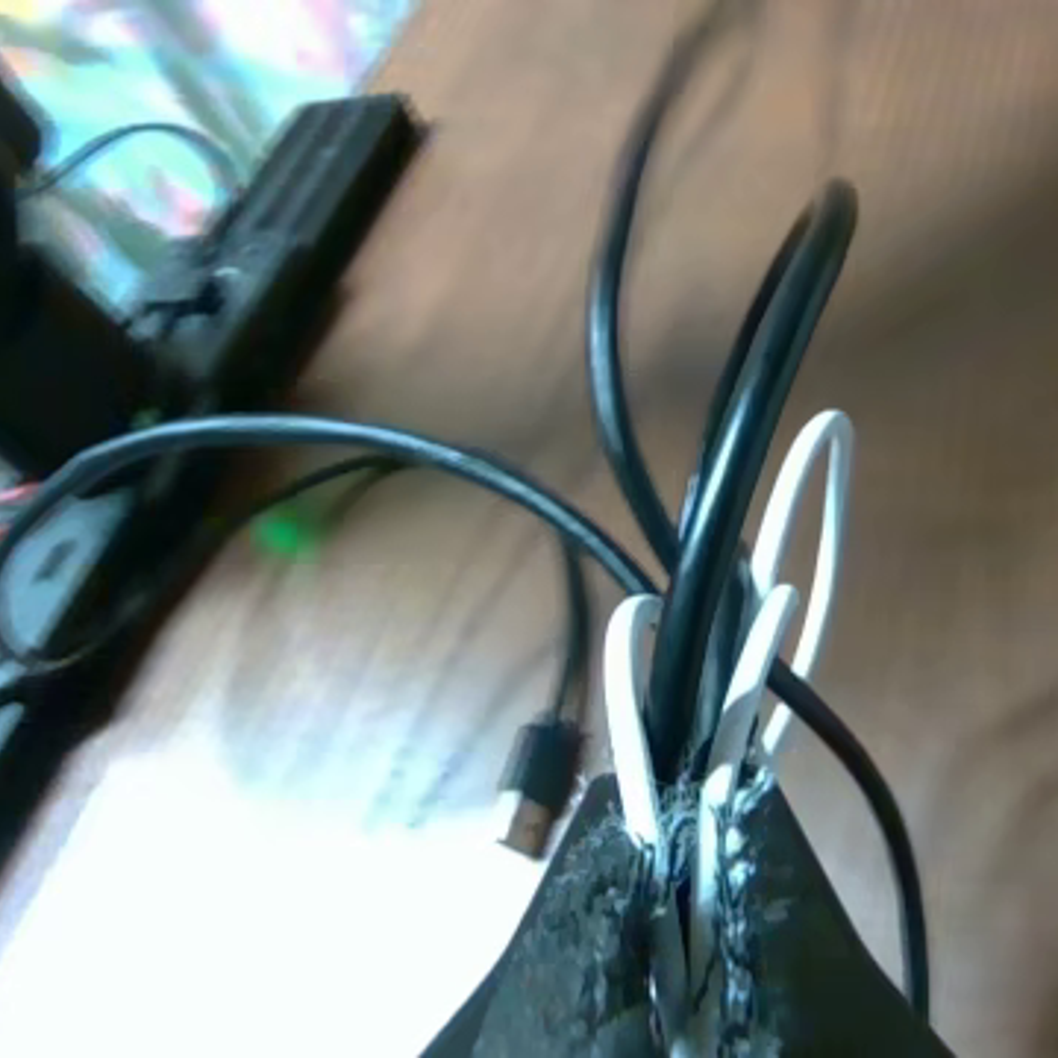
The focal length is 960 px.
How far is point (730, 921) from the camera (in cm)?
7.4
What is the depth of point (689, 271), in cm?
34.3
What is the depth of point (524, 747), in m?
0.249
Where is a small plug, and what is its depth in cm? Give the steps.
Position in the image: (545, 759)
Edges: (511, 849), (562, 720)
Span in pixels = √((562 - 511)² + (849 - 720)²) = 139 px
Physical span ≈ 3.4 cm
Depth = focal length × physical span / span in pixels = 960 × 3.4 / 139 = 23.5 cm
